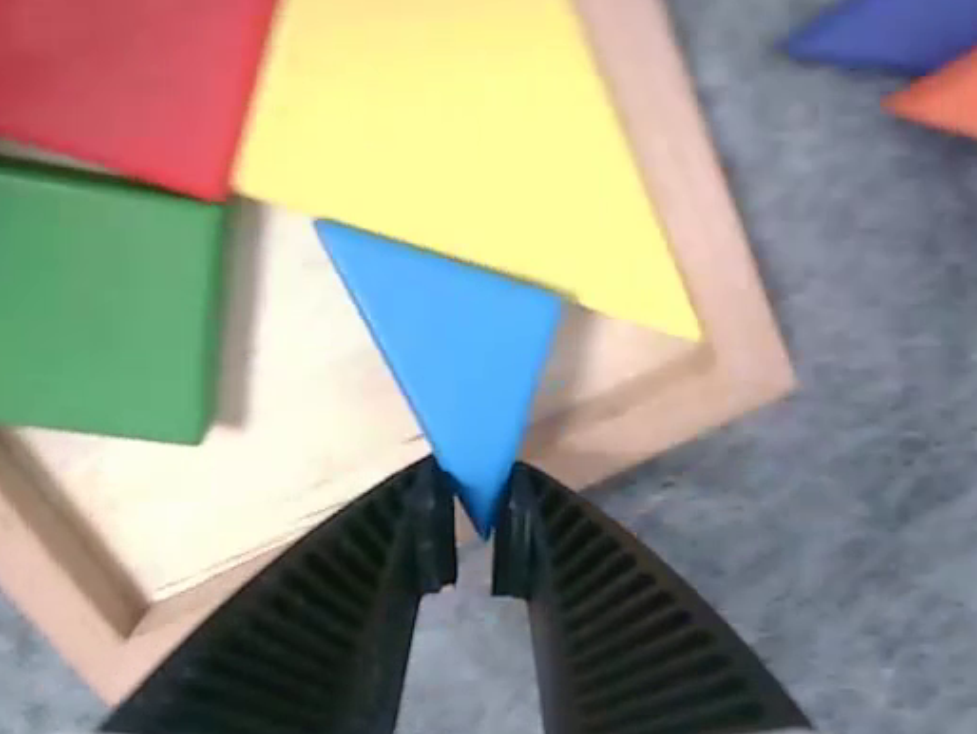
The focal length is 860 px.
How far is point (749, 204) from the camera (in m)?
0.14
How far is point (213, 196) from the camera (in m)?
0.12
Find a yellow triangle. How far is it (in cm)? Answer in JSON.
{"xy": [460, 105], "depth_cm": 12.4}
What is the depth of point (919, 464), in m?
0.16
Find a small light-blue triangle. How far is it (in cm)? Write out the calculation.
Location: (460, 352)
Edge pixels: (396, 382), (557, 296)
Size in pixels = sqrt((557 - 396)^2 + (382 - 296)^2) = 183 px
Real size: about 2.7 cm
Depth = focal length * real size / size in pixels = 860 * 2.7 / 183 = 12.7 cm
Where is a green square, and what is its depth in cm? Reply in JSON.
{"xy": [80, 293], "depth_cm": 12.6}
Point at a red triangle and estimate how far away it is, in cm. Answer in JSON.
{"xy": [99, 8], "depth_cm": 11.5}
